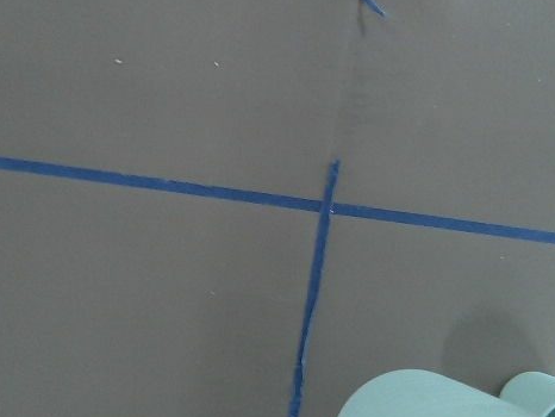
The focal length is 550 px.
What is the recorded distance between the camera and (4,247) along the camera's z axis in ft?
1.481

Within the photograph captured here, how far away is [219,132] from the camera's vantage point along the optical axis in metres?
0.452

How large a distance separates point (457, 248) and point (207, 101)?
9.47 inches

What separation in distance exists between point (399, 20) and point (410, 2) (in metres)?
0.017

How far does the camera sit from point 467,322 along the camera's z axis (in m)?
0.463

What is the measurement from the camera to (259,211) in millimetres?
454

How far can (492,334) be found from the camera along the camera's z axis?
464 millimetres

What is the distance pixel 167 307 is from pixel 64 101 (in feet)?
0.603

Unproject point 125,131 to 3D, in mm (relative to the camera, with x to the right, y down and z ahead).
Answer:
(-121, -61, 450)

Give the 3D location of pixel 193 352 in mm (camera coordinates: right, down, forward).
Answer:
(-69, 118, 456)

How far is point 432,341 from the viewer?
1.516ft

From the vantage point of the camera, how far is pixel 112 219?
45.1cm

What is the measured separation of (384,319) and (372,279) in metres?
0.036

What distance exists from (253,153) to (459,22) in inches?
7.92

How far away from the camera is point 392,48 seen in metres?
0.453

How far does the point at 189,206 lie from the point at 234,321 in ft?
0.331

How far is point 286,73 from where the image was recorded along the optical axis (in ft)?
1.481

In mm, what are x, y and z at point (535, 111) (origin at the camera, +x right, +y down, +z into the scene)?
(217, -82, 460)
